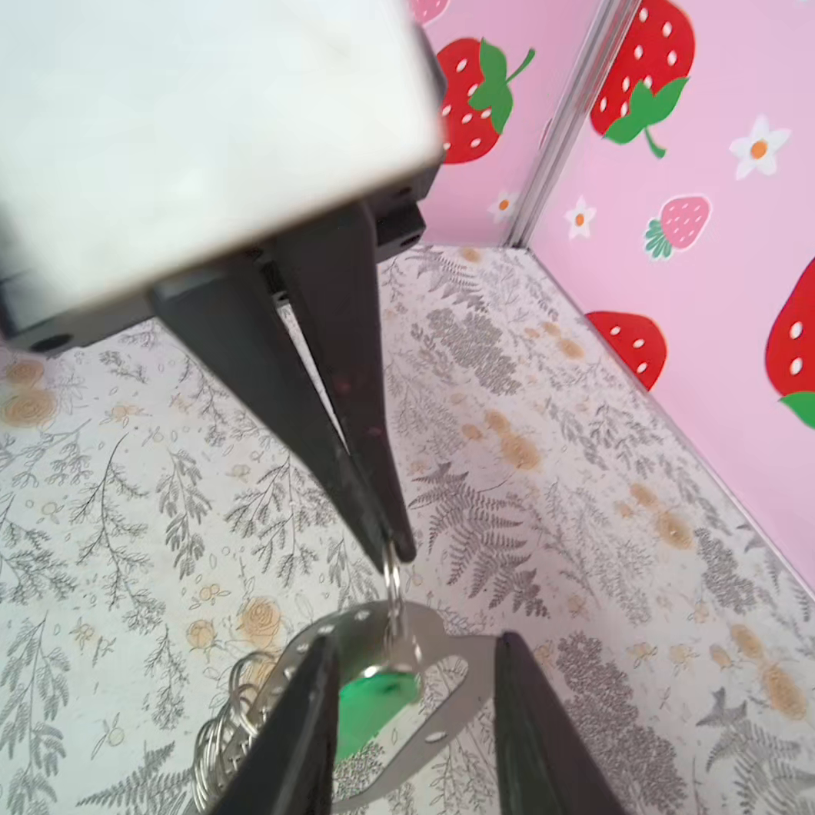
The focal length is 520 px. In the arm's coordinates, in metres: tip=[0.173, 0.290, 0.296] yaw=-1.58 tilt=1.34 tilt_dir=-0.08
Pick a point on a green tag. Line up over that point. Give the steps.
Green tag: at (390, 688)
Where the gripper would land: below the picture
Offset right in the picture ~ 0.008 m
Offset up in the picture ~ 0.012 m
Picture right, in the arm's axes = (cos(yaw), sin(yaw)) = (cos(-1.58), sin(-1.58)) = (-0.009, -1.000)
Picture up, in the arm's axes = (-sin(yaw), cos(yaw)) = (1.000, -0.009)
Move = offset right * picture right + offset up * picture up = 0.008 * (-0.009, -1.000) + 0.012 * (1.000, -0.009) = (0.012, -0.008) m
Target = tip + move = (0.173, 0.290) + (0.012, -0.008) = (0.185, 0.282) m
Length of the move = sqrt(0.012**2 + (-0.008)**2) = 0.014 m
Lined up to begin with (within 0.02 m)? 0.014 < 0.02, so yes
